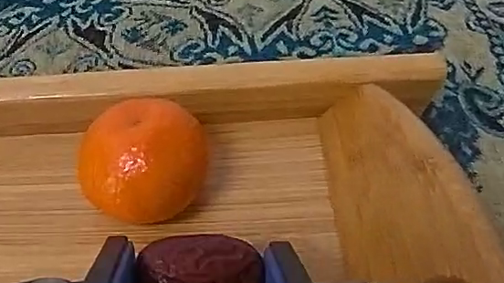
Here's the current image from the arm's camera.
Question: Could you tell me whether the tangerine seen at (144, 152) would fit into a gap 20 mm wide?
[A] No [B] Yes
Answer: A

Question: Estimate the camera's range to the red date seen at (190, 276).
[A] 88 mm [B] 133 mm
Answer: B

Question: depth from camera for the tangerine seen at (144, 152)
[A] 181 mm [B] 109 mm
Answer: A

